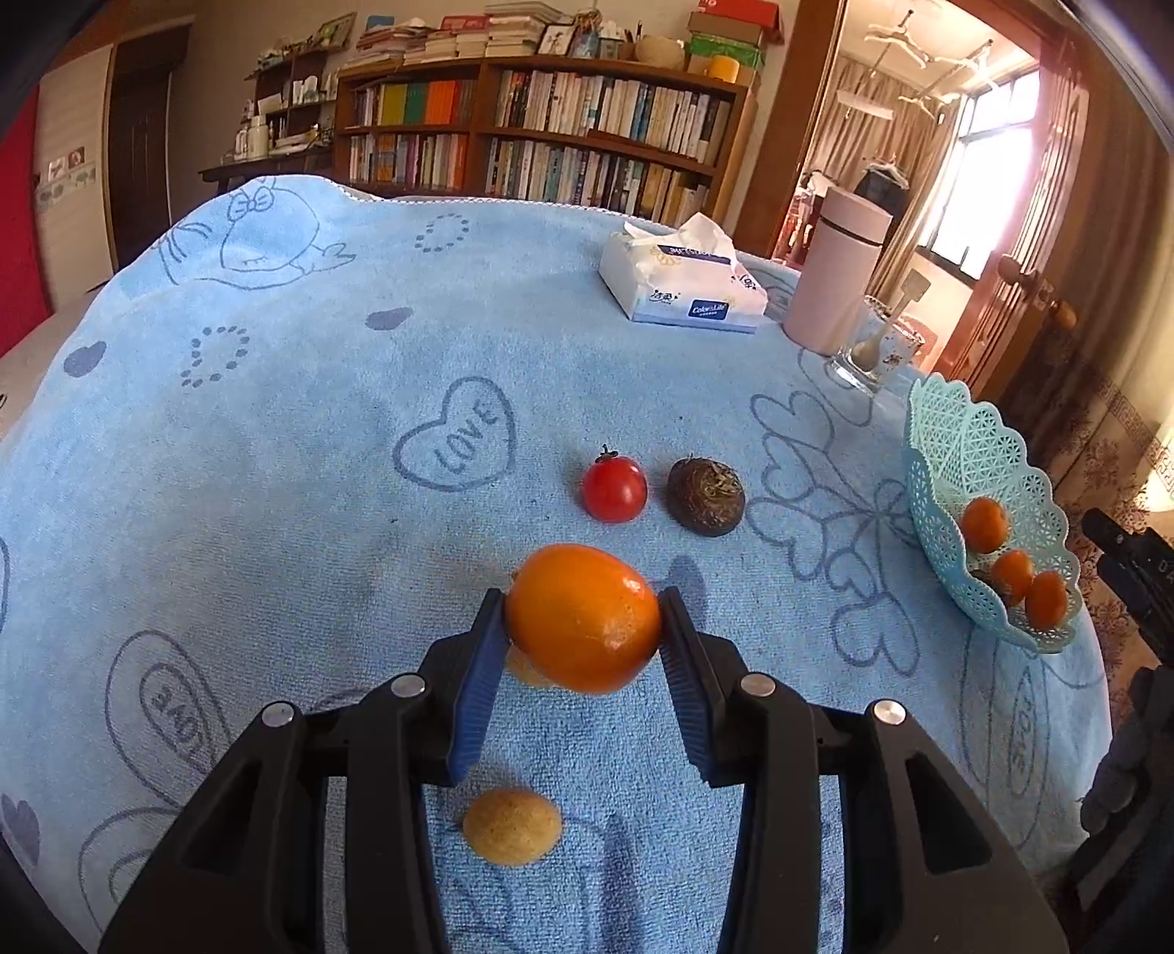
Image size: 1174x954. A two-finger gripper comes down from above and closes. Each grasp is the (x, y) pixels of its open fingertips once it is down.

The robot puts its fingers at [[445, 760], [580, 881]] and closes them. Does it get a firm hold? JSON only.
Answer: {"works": true}

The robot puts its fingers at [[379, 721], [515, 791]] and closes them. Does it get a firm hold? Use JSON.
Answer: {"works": false, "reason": "finger_hits_object"}

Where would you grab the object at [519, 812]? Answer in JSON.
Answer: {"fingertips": [[443, 864], [577, 782]]}

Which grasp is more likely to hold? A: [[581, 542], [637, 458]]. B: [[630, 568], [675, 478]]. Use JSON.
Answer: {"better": "A", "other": "slips"}

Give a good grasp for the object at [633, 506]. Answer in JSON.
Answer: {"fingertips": [[559, 476], [665, 517]]}

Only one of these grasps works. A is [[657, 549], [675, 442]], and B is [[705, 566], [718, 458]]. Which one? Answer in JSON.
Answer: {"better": "B", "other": "slips"}

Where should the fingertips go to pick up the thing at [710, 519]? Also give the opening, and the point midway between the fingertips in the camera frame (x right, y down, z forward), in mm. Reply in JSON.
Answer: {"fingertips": [[646, 467], [755, 536]], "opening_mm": 62, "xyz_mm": [56, 8, 209]}

